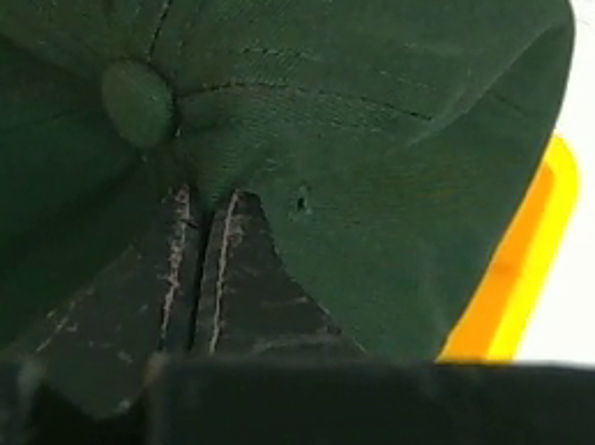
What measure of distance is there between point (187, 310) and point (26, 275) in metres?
0.072

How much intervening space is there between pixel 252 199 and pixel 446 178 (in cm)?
5.6

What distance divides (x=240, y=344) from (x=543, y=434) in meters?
0.053

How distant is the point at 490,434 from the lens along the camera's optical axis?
0.034 meters

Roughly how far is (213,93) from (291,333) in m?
0.059

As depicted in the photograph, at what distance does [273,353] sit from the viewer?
83 millimetres

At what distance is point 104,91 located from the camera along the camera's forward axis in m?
0.144

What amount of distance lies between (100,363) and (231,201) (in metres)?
0.058

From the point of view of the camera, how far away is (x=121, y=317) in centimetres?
9.2

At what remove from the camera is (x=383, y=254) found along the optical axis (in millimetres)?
173

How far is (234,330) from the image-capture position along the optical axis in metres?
0.089

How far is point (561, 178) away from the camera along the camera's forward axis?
31.9 cm

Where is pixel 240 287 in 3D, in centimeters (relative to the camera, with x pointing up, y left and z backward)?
(-0.7, 0.6, -10.1)

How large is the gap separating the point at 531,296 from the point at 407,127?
0.581 ft

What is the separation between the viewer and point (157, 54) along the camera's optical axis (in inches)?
5.52

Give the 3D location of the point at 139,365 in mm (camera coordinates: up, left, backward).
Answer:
(-12, 14, -80)

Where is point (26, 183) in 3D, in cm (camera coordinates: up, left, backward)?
(0.7, 4.7, -15.7)

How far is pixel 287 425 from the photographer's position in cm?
3.4
